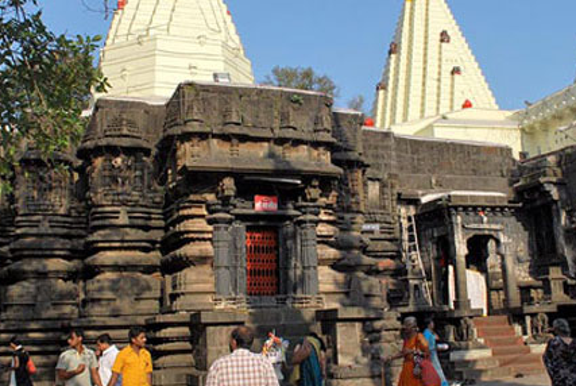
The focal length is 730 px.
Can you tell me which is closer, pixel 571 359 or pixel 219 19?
pixel 571 359

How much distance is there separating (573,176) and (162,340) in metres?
14.0

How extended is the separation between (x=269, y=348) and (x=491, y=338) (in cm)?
909

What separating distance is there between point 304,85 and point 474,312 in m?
25.4

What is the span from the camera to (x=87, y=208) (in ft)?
58.0

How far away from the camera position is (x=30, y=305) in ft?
53.8

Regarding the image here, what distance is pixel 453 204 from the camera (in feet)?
70.0

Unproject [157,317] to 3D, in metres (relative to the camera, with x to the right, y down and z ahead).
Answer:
(-2.62, 2.50, 14.79)

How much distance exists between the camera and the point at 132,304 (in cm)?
1592

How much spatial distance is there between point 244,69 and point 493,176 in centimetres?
1319

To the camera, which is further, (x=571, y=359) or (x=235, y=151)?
(x=235, y=151)

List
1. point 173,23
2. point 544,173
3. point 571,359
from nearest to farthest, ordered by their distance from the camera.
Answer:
point 571,359 → point 544,173 → point 173,23

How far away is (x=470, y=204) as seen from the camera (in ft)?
71.0

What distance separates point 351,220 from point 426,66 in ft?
79.2

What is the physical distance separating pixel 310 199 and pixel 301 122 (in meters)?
1.88

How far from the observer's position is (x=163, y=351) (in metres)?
14.7

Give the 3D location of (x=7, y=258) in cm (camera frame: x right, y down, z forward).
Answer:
(-674, 156, 1776)

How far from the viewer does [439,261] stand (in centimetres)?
2246

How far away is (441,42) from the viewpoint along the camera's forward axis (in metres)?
41.0

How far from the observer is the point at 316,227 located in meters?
16.2

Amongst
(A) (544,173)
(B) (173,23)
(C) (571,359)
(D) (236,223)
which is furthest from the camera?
(B) (173,23)

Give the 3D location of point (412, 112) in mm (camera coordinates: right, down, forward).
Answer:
(6920, -4479, 40368)
